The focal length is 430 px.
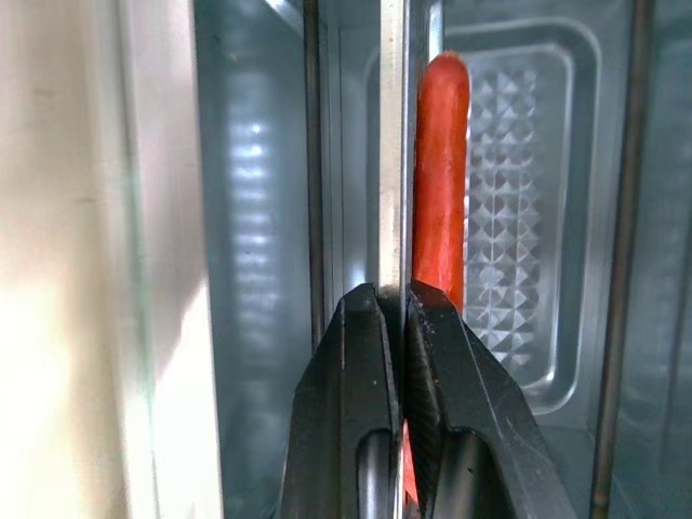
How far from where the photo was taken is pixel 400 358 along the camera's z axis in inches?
3.13

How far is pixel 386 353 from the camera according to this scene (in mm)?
68

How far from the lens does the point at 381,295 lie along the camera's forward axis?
0.270 feet

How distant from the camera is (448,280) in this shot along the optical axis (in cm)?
9.8

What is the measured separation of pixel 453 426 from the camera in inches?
2.23

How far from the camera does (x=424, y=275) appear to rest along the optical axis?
97 mm

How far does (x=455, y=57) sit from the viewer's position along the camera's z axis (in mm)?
105

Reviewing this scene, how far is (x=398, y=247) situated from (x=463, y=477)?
0.133 feet

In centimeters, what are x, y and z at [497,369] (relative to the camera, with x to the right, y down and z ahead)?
(2.5, 1.8, 6.7)

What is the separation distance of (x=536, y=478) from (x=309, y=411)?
0.102 ft

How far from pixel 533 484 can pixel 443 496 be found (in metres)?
0.014

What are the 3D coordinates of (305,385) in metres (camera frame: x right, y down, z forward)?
(-0.005, 0.020, 0.066)

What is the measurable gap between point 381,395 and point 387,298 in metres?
0.024

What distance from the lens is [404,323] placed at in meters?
0.080

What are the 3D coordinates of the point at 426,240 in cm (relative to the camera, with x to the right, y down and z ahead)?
(2.0, -0.4, 9.7)

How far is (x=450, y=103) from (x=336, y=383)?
6.9 cm

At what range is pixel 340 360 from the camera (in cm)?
6.8
